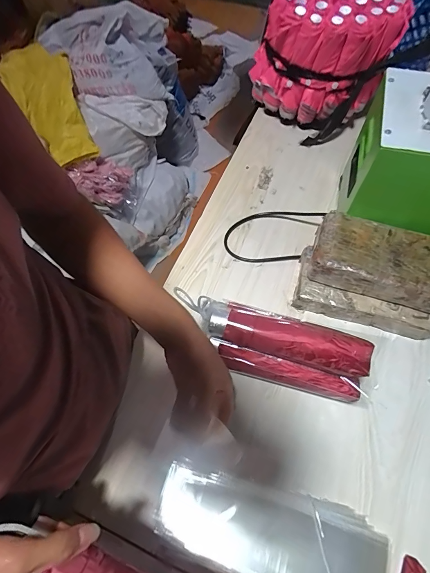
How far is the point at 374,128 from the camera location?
0.484 m

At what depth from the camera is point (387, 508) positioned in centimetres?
43.9

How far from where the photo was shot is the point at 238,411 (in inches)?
19.88

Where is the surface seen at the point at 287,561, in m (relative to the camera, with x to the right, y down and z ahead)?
(0.094, 0.354, 0.408)

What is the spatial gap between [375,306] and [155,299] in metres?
0.349

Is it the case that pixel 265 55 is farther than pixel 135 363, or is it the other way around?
pixel 265 55

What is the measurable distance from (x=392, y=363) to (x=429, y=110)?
367 millimetres

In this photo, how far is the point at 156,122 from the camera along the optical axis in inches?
49.78

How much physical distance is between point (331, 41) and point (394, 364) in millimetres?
545

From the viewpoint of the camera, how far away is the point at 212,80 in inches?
72.70

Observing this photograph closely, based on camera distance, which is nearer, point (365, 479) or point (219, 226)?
point (365, 479)

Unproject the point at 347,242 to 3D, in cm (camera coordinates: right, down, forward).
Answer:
(21.2, -6.9, 51.3)

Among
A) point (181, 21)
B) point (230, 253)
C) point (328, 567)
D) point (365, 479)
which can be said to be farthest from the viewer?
point (181, 21)

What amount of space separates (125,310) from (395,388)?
1.399ft

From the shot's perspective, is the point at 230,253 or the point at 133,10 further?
the point at 133,10

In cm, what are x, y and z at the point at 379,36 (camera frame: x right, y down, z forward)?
(27.5, -41.8, 54.5)

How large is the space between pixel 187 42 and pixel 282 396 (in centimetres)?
184.2

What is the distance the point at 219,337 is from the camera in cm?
49.4

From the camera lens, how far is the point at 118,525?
440 mm

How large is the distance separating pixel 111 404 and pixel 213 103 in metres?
1.864

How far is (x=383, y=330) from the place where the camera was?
1.781ft

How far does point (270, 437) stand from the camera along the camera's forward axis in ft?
1.604

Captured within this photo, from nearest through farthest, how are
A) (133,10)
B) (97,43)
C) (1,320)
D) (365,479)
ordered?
1. (1,320)
2. (365,479)
3. (97,43)
4. (133,10)
